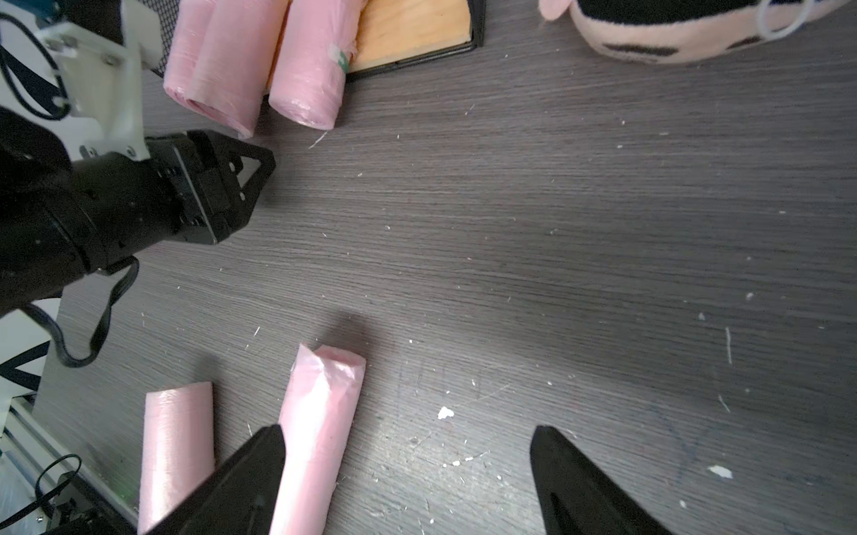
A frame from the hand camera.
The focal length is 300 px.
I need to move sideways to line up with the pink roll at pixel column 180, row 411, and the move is 19.8 centimeters left.
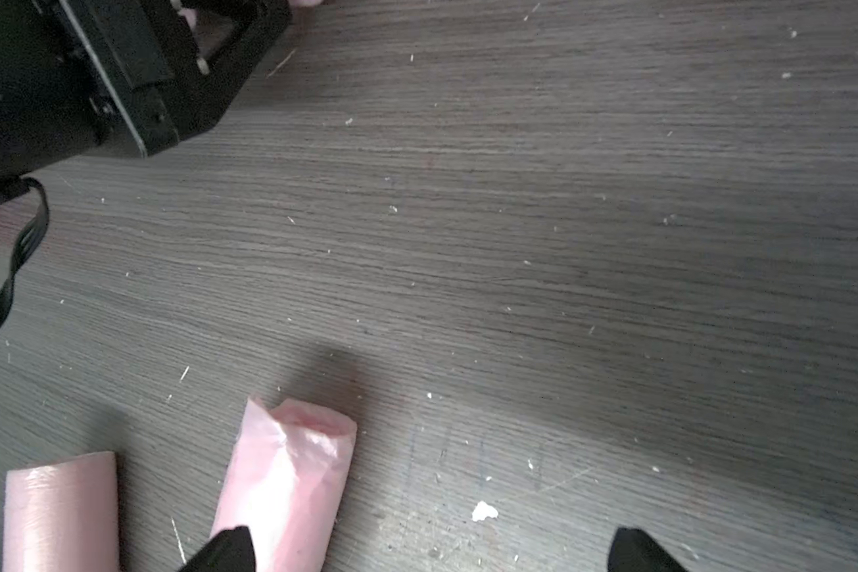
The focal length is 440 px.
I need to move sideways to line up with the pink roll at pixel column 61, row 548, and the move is 20.0 centimeters left.
